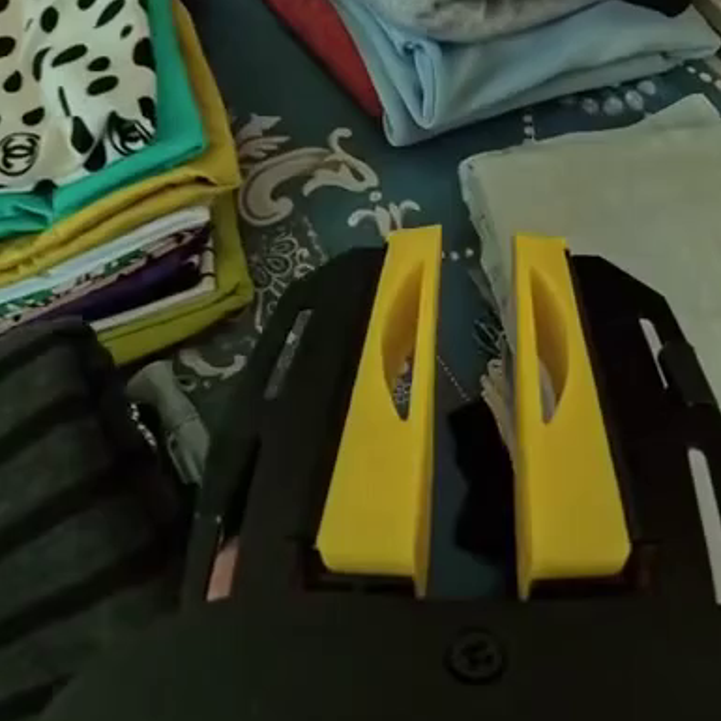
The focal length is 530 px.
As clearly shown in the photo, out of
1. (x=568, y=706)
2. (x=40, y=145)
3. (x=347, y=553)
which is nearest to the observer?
(x=568, y=706)

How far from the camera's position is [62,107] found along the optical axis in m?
0.262

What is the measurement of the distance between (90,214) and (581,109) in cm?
40.8

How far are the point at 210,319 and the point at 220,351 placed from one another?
0.026 metres

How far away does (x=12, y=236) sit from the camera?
29.0 cm

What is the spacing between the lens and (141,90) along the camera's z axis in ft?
0.856

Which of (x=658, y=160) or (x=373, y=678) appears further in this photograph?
(x=658, y=160)

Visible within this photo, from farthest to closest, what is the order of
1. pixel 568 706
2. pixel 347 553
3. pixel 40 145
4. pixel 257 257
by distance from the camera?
pixel 257 257 → pixel 40 145 → pixel 347 553 → pixel 568 706

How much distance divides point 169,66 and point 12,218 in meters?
0.132

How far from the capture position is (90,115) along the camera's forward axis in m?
0.258

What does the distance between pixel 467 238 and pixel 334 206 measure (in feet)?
0.379

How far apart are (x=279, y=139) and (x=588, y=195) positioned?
0.927 ft

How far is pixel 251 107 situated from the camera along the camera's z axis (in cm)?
46.2

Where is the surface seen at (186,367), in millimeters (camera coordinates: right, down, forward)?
(-133, 8, 400)

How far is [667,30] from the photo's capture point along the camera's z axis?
357mm

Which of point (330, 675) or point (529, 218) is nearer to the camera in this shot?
point (330, 675)

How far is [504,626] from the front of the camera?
0.052 metres

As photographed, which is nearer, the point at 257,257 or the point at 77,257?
the point at 77,257

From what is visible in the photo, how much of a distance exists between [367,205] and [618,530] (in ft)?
1.287

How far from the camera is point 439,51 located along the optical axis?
324mm

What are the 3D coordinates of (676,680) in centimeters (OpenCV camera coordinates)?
(3.0, 3.5, 4.4)

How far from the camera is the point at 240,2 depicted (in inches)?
19.64

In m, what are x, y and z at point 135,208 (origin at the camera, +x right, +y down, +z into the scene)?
(-0.138, -0.084, 0.299)
